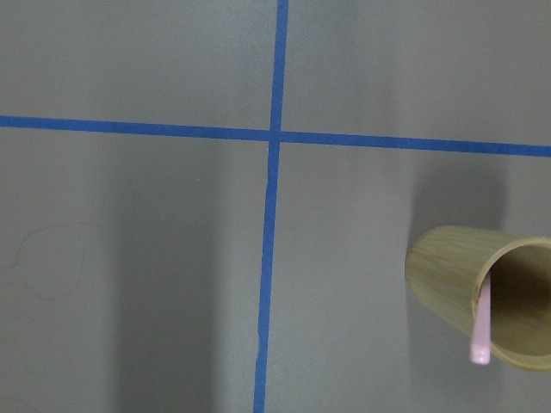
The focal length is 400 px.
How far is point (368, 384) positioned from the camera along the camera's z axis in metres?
0.36

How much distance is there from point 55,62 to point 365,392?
41.0 centimetres

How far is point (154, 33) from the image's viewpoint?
0.36 metres

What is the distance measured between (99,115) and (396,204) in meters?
0.28

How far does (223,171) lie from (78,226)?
139 mm

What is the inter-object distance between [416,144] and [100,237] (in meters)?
0.30

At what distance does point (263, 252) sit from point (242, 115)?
4.93 inches

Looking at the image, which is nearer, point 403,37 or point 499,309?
point 499,309

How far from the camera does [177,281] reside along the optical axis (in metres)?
0.36

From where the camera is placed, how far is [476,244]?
0.866 ft

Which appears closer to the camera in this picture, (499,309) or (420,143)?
(499,309)

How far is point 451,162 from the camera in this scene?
0.36m

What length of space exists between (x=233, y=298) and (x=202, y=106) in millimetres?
177

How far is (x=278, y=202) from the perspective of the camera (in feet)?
1.18

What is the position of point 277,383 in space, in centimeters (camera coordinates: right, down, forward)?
(0.1, 16.1, 36.1)

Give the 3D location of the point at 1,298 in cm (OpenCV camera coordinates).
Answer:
(-24.9, 8.4, 35.8)

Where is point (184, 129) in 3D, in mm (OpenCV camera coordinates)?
(-83, -68, 359)

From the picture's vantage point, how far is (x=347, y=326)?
36.1 centimetres

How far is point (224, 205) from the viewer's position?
360 mm

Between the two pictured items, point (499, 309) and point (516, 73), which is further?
point (516, 73)

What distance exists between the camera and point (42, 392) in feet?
1.18
